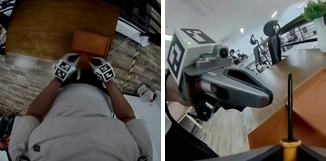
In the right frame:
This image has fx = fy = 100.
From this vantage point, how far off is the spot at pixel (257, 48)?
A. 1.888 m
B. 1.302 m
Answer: A
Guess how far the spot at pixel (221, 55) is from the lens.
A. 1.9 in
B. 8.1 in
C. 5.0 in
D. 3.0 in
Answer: B
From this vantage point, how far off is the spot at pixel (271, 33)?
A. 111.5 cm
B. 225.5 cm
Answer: A
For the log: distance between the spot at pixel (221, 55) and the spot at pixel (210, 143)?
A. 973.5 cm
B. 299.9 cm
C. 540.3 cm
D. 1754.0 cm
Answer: B
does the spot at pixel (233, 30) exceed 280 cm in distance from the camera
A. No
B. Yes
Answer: B
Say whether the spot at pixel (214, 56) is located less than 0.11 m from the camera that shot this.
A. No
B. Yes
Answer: A
